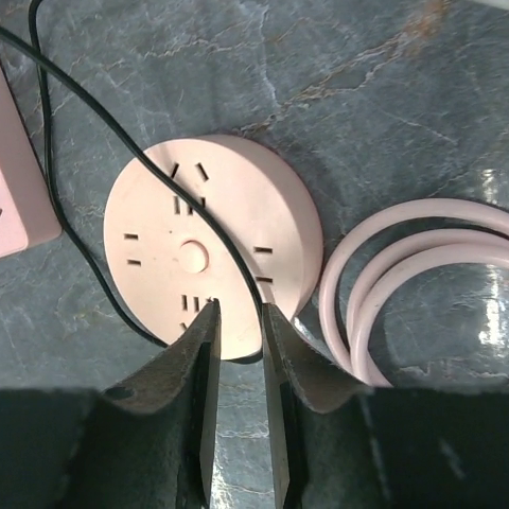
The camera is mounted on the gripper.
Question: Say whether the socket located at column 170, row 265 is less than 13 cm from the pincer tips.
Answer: Yes

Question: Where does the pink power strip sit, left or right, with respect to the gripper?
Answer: Left

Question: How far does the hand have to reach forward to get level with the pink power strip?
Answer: Roughly 8.9 cm

